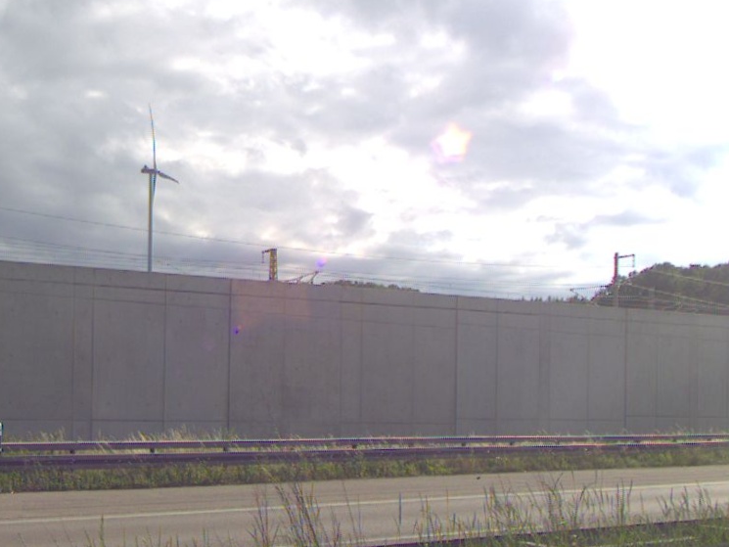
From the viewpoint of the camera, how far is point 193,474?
20.8 meters

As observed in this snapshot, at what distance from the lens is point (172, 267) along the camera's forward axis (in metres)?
28.3

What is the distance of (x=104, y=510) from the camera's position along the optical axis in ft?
43.4

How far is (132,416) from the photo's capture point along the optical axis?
2697 cm

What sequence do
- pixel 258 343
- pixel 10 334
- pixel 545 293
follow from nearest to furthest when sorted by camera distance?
1. pixel 10 334
2. pixel 258 343
3. pixel 545 293

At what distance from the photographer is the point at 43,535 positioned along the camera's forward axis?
33.7 feet

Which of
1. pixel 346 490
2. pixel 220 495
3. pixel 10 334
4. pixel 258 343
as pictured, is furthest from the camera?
pixel 258 343

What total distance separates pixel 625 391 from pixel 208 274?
69.9 ft

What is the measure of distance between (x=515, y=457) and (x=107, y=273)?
12.5 meters

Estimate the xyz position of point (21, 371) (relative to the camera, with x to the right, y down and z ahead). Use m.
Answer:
(-9.14, 2.43, 24.69)

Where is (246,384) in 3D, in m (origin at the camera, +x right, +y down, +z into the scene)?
(-3.63, 3.25, 29.90)

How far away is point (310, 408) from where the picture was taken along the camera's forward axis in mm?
31554

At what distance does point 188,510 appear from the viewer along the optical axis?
13784 millimetres

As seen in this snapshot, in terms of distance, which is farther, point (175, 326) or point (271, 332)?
point (271, 332)

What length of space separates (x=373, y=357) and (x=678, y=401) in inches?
714

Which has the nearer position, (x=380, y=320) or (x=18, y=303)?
(x=18, y=303)

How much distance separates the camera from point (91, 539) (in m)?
10.3

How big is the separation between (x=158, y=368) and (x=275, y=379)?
4.38 meters

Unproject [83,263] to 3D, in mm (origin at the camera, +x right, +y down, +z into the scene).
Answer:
(-7778, -371, 26329)

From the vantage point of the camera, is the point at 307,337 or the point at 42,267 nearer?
the point at 42,267

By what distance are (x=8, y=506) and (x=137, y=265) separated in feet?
47.8

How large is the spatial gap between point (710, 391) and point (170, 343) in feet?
94.2

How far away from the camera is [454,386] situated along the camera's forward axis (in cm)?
3630
